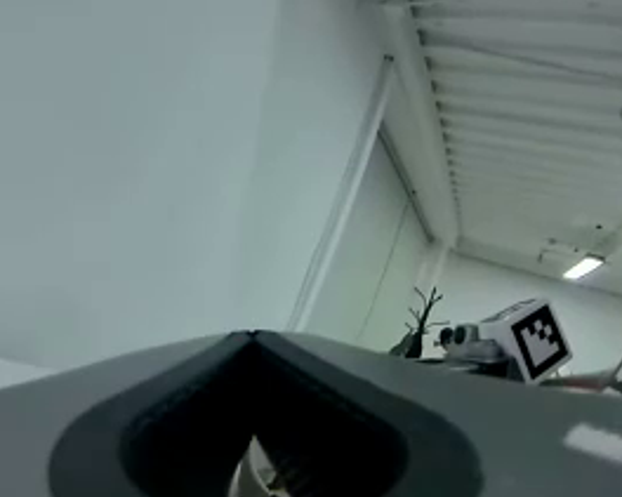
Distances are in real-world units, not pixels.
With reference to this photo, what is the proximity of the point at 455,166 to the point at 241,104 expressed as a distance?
9.058 feet

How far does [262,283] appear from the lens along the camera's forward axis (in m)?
1.376

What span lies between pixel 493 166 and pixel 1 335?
3.381m

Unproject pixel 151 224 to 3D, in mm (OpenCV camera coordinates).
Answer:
(-397, -49, 841)

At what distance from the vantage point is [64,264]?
2.193 ft

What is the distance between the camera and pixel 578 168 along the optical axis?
2.499m

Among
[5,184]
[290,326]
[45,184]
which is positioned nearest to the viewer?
[5,184]

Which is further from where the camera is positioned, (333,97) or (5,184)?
(333,97)

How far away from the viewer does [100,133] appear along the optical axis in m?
0.635

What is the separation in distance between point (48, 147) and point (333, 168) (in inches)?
48.14

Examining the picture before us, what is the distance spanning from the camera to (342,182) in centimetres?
172.5

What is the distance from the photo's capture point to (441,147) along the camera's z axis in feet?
9.422

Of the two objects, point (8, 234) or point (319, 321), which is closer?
point (8, 234)

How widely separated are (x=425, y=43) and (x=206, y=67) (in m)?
1.590

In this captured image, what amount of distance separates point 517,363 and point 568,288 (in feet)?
17.688

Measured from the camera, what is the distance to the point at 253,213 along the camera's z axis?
46.63 inches

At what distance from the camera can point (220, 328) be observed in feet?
4.023

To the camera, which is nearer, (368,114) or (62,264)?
(62,264)

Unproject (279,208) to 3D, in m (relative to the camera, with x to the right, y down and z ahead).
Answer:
(-0.117, -0.146, 1.315)

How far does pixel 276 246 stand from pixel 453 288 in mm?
4177

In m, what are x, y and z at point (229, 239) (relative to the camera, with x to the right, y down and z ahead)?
(-0.258, -0.026, 1.124)

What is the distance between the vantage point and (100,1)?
0.517 m

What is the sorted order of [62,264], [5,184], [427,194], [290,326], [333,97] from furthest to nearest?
[427,194] > [290,326] > [333,97] > [62,264] > [5,184]
